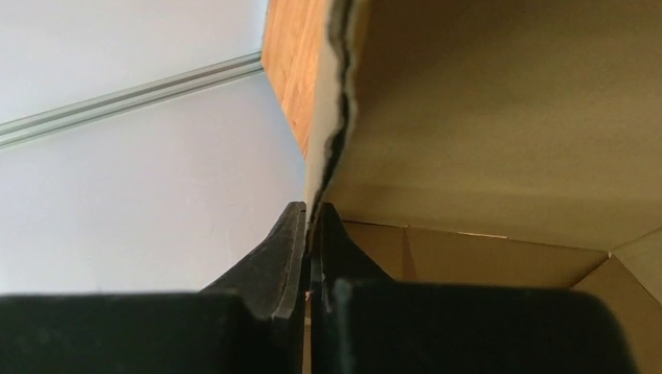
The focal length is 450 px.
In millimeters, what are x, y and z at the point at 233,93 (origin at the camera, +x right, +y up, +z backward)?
(-190, 182, -856)

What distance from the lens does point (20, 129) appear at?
73.6 cm

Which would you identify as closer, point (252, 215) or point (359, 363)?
point (359, 363)

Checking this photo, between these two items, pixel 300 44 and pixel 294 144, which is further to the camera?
pixel 294 144

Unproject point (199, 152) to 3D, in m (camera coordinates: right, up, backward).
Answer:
(-0.243, 0.065, -0.811)

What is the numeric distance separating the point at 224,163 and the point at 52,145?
0.30 metres

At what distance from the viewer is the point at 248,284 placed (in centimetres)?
8.1

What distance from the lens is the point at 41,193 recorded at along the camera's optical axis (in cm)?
73.4

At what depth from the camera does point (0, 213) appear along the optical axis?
2.337 ft

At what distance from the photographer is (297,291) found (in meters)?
0.08

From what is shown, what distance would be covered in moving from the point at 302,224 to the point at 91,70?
0.72 m

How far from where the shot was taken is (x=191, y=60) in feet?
2.58

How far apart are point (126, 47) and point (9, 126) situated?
0.856 feet

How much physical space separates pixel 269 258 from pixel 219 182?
28.84 inches

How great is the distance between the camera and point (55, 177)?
0.74 metres

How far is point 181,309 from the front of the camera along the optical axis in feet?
0.11

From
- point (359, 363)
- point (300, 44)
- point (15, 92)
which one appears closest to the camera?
point (359, 363)

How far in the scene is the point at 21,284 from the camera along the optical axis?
69.4cm

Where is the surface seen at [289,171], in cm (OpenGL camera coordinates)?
(-7.9, 2.9, -83.5)

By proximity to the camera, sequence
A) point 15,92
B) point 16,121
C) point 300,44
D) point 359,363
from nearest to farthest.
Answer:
point 359,363 → point 300,44 → point 15,92 → point 16,121

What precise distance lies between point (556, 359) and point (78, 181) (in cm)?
85.0
